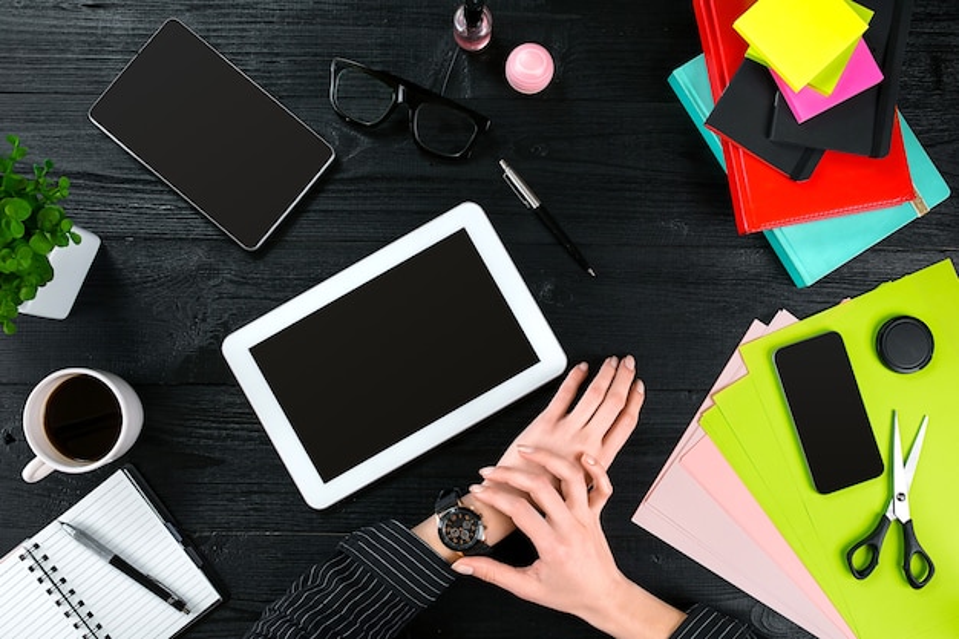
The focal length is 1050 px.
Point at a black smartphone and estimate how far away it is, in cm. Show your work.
Position in the image: (828, 412)
Endpoints: (805, 340), (852, 484)
Size in pixels = sqrt((852 - 805)^2 + (484 - 340)^2) = 151 px
Real size ≈ 13.1 cm
Depth = focal length * real size / size in pixels = 1050 * 13.1 / 151 = 91.1 cm
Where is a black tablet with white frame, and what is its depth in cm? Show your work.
Position in the image: (394, 356)
Endpoints: (265, 429), (523, 282)
Size in pixels = sqrt((523 - 265)^2 + (429 - 282)^2) = 297 px
Real size ≈ 25.2 cm
Depth = focal length * real size / size in pixels = 1050 * 25.2 / 297 = 89.1 cm
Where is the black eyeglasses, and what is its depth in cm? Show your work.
Position in the image: (422, 104)
Endpoints: (330, 78), (477, 137)
Size in pixels = sqrt((477 - 330)^2 + (137 - 78)^2) = 158 px
Real size ≈ 13.9 cm
Depth = focal length * real size / size in pixels = 1050 * 13.9 / 158 = 92.4 cm
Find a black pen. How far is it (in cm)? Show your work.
Position in the image: (126, 567)
Endpoints: (60, 523), (189, 612)
Size in pixels = sqrt((189 - 60)^2 + (612 - 523)^2) = 157 px
Real size ≈ 13.4 cm
Depth = focal length * real size / size in pixels = 1050 * 13.4 / 157 = 89.6 cm
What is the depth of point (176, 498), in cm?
92.2
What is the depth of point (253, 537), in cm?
92.4
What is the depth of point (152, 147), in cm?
90.5
